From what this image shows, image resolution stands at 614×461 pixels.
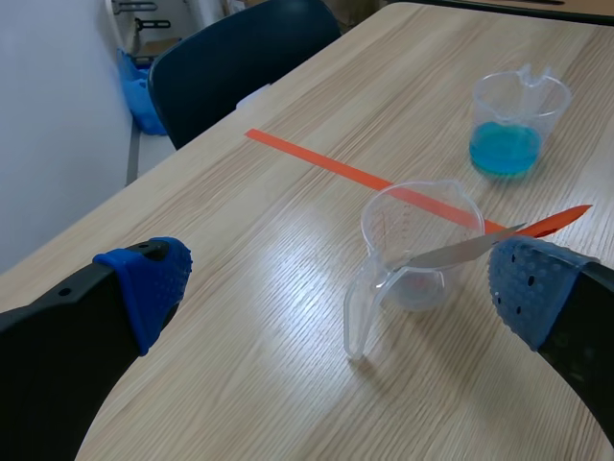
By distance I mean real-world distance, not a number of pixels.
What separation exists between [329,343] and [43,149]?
1.069 meters

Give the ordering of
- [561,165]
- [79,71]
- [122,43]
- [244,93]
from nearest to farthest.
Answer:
[561,165] → [244,93] → [79,71] → [122,43]

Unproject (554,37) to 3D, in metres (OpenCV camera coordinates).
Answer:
(0.411, -0.337, 0.628)

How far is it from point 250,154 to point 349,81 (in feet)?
0.746

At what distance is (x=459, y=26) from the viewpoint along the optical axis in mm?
702

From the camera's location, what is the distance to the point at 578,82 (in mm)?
538

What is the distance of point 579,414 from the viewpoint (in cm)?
27.0

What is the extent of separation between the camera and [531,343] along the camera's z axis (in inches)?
3.57

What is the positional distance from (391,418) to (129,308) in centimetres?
25.4

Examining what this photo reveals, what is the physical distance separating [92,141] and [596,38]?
1476 mm

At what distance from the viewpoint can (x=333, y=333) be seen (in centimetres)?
33.6

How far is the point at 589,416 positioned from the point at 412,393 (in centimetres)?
12.4

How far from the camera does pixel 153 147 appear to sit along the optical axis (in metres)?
1.943

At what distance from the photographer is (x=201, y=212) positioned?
1.512ft

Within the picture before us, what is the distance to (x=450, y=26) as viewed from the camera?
70.7cm

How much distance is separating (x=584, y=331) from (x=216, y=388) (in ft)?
0.974

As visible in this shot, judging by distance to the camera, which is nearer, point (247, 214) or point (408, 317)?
point (408, 317)

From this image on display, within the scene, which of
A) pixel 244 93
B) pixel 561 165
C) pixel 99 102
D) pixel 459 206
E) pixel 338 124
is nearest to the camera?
pixel 459 206

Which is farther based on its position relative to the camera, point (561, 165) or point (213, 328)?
point (561, 165)

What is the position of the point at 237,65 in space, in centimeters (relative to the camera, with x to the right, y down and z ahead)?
(-13.4, -31.6, 69.0)

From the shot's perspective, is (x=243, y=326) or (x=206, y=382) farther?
(x=243, y=326)

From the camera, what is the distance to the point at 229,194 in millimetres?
476

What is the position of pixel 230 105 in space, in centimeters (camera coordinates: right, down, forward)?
(-14.6, -24.3, 68.9)
